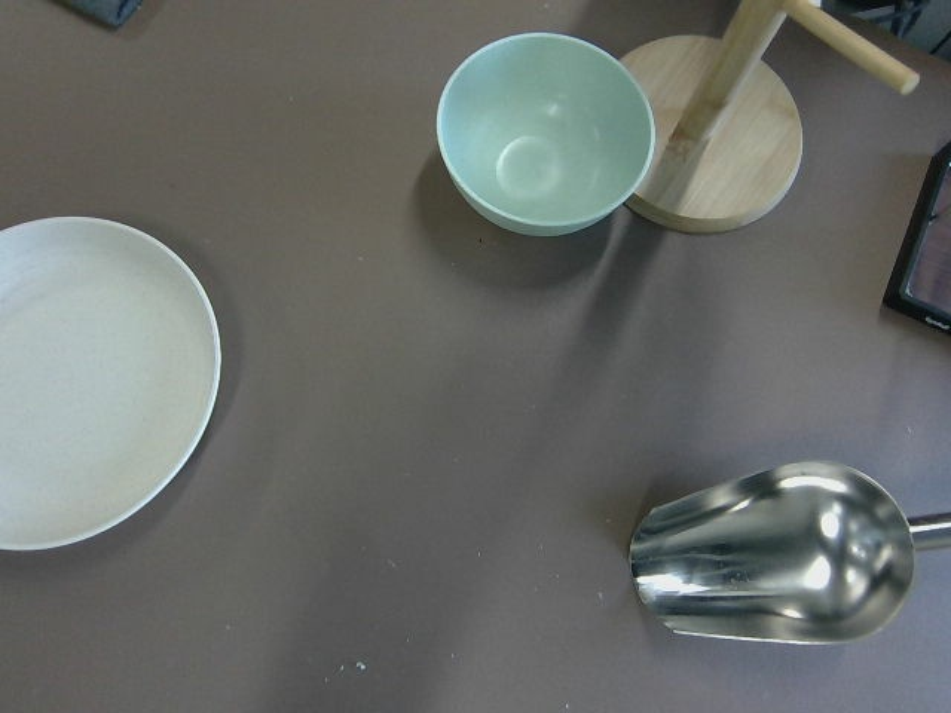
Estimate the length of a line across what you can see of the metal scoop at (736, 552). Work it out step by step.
True size ≈ 15.1 cm
Edge pixels: (630, 552), (913, 552)
Apparent size = 913 - 630 = 283 px
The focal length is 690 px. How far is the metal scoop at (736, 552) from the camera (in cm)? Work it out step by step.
Depth = focal length × true size / apparent size = 690 × 15.1 / 283 = 36.8 cm
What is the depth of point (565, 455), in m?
0.425
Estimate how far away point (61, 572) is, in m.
0.399
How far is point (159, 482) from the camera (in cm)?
40.4
